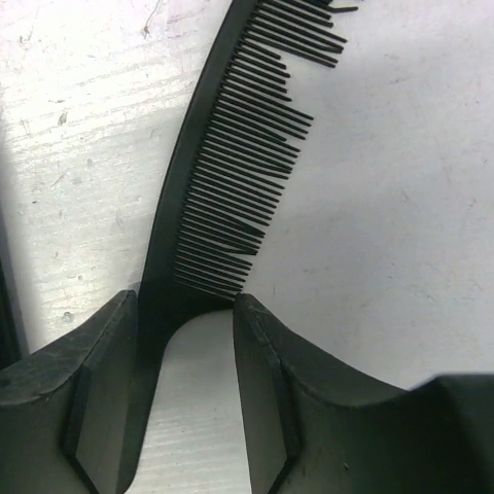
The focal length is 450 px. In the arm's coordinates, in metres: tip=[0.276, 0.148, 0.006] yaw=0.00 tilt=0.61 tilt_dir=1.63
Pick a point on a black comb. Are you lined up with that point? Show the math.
Black comb: at (243, 128)
Spot straight below the gripper: (184, 299)
Error right in the image ≈ 0.018 m
Error up in the image ≈ 0.056 m
Image right, in the arm's axes = (cos(yaw), sin(yaw)) = (cos(0.00), sin(0.00)) = (1.000, 0.000)
Image up, in the arm's axes = (-sin(yaw), cos(yaw)) = (0.000, 1.000)
Move = error right × image right + error up × image up = 0.018 × (1.000, 0.000) + 0.056 × (0.000, 1.000) = (0.018, 0.056) m
New position = tip + move = (0.276, 0.148) + (0.018, 0.056) = (0.294, 0.204) m
Distance to move = √(0.018² + 0.056²) = 0.059 m
Lined up (within 0.02 m)? 0.059 ≥ 0.02, so no
